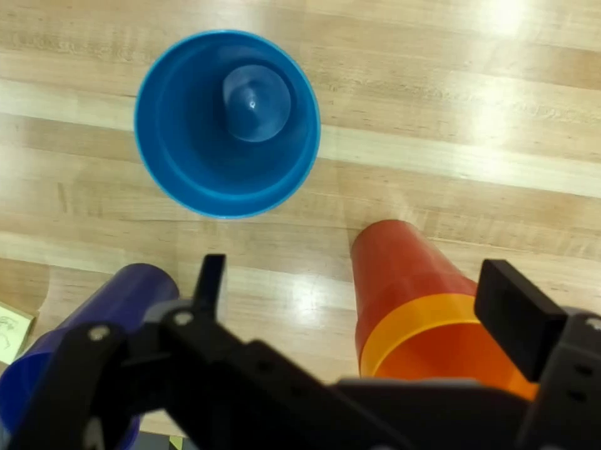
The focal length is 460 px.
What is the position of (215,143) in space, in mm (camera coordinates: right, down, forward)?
(-59, -56, 313)

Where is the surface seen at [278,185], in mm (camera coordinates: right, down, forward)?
(-12, -21, 243)

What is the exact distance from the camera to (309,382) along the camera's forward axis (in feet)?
0.28

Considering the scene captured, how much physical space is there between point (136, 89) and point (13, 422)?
24.8 centimetres

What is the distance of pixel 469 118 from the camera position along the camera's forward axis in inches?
14.14

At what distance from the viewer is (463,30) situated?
339mm

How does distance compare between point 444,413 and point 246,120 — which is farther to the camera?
point 246,120

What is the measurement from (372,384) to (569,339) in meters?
0.05

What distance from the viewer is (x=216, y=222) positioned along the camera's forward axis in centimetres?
38.8

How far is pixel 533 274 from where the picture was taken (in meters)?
0.40

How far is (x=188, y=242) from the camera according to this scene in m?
0.40

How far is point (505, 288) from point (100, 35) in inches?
13.03

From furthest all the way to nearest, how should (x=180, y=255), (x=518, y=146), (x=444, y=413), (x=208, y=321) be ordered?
(x=180, y=255) → (x=518, y=146) → (x=208, y=321) → (x=444, y=413)

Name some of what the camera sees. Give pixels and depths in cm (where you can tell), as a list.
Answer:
- orange cup [434, 352]
- blue cup [221, 137]: 33.4 cm
- red cup [402, 269]: 27.7 cm
- purple cup [114, 299]: 32.8 cm

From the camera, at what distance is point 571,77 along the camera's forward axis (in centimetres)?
35.0

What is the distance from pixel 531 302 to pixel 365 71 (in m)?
0.26

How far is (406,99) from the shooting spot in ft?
1.16

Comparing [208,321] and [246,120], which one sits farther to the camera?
[246,120]
